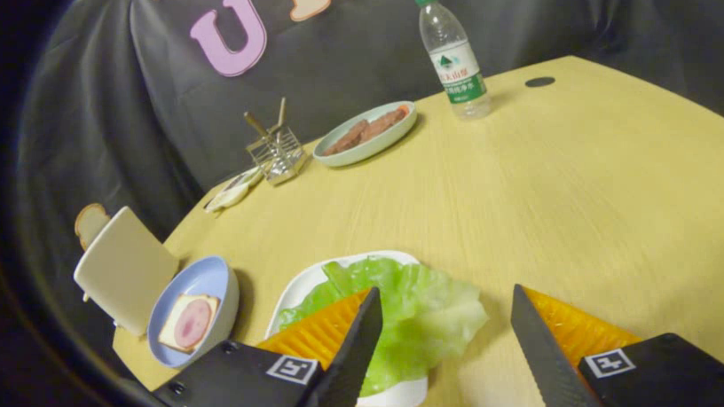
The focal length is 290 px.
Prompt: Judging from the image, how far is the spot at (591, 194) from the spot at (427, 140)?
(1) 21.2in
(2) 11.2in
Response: 2

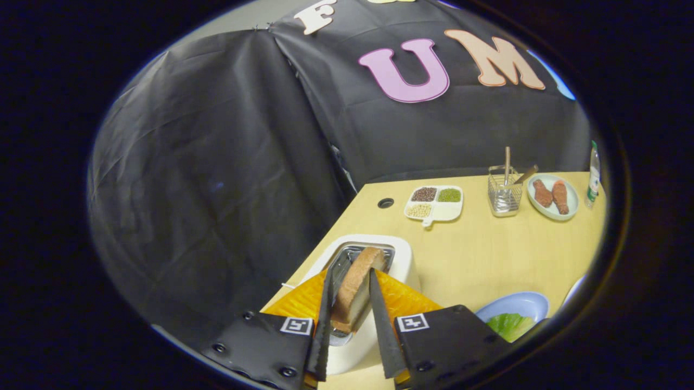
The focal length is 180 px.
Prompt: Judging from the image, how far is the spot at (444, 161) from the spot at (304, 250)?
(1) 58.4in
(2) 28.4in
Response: 2

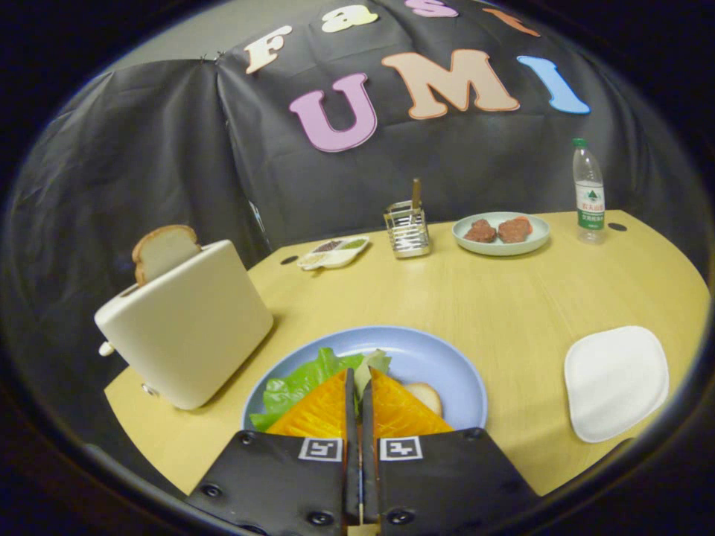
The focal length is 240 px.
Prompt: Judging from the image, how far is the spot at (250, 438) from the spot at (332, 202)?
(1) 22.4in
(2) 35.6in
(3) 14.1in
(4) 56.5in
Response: 2

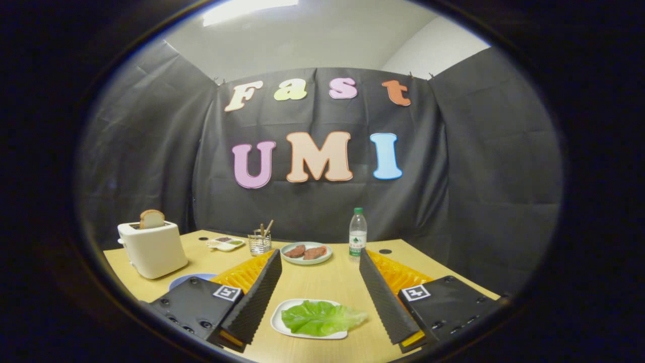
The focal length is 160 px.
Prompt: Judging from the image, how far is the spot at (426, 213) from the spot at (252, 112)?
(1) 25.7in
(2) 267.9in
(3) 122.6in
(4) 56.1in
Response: 4

